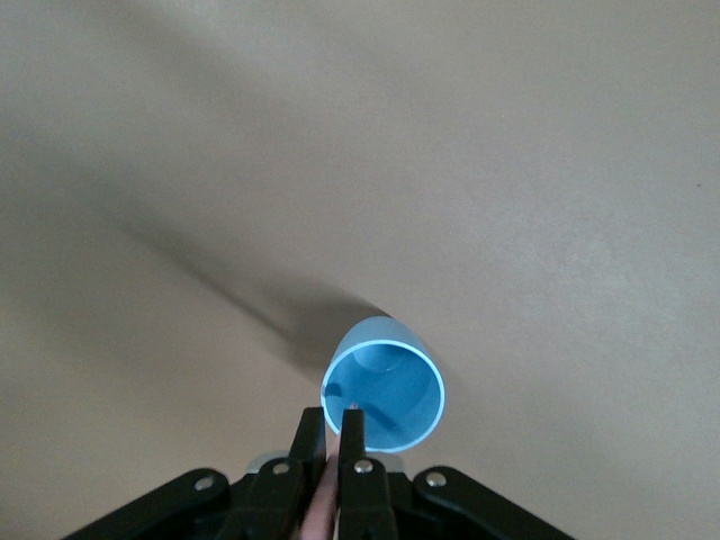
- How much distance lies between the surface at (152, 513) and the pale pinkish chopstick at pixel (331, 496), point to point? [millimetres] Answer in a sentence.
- The distance is about 46 mm.
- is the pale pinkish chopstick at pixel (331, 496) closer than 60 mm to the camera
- Nope.
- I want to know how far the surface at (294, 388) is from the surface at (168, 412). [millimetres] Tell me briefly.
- About 118 mm, straight-line.
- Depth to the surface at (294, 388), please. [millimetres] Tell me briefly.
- Roughly 387 mm.
